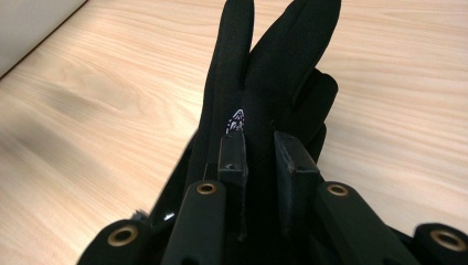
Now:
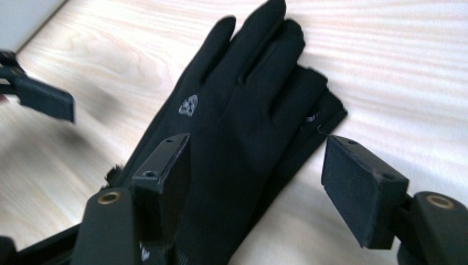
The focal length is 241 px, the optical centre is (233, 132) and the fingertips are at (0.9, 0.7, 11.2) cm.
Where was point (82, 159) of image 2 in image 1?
[84, 192]
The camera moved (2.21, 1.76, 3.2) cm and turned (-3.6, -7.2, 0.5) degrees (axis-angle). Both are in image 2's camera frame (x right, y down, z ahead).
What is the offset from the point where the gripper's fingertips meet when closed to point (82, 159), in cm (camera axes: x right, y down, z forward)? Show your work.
Same point in image 1: (84, 192)
Lens distortion: small
Corrected for the turn = (84, 192) rotated by (3.6, 7.2, -0.5) degrees = (125, 174)
Disparity in x = 125 - 82 = 43 px
Pixels from centre = 125 - 233 = -108 px
Depth = (focal length * move right - pixels from centre * move ahead) / disparity = (241 * 2.21 - (-108) * 3.2) / 43 = (532.61 - (-345.6)) / 43 = 878.21 / 43 = 20.4 cm
Right of the camera ≈ -13.0 cm
Down from the camera ≈ 2.3 cm
From the fingertips = (right, down, depth) - fingertips = (-13.0, 2.3, 20.4) - (0.9, 0.7, 11.2) = (-13.9, 1.6, 9.2) cm
Would closing now pinch that exact spot? no
